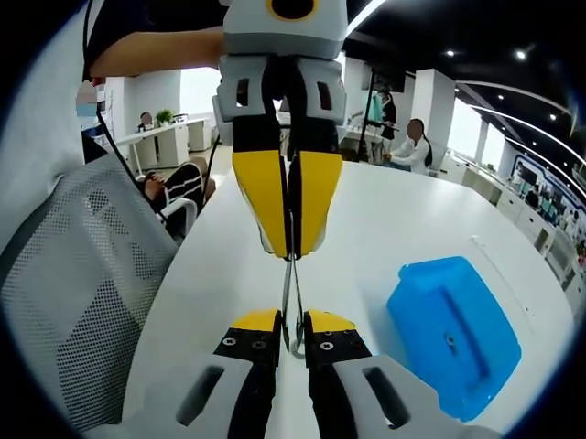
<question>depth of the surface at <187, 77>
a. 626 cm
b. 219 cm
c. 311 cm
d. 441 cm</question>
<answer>c</answer>
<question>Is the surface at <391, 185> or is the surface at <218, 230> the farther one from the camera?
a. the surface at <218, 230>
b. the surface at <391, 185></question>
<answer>b</answer>
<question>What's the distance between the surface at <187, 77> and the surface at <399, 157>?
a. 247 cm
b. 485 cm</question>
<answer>b</answer>
